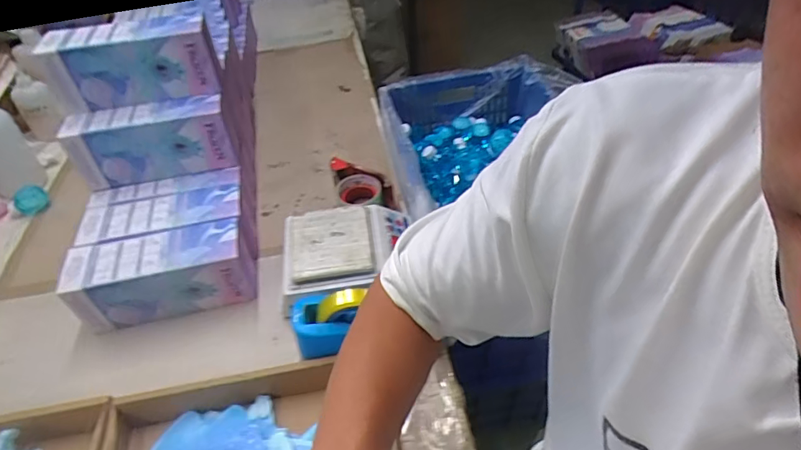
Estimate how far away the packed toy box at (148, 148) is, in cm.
80.3
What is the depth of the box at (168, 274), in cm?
73.7
